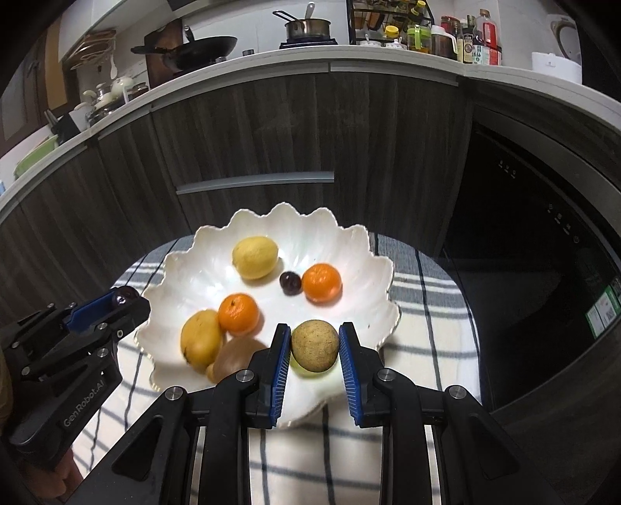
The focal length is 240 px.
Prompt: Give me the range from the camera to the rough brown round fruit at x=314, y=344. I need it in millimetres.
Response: 107 millimetres

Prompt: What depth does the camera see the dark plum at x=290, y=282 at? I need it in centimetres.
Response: 28.8 centimetres

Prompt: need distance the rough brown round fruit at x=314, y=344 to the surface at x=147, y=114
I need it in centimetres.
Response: 89.9 centimetres

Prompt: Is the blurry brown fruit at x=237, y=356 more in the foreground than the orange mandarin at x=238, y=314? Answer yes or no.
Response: Yes

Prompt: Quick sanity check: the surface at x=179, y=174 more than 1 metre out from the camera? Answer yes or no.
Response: No

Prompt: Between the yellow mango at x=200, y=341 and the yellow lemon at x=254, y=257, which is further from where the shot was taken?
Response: The yellow lemon

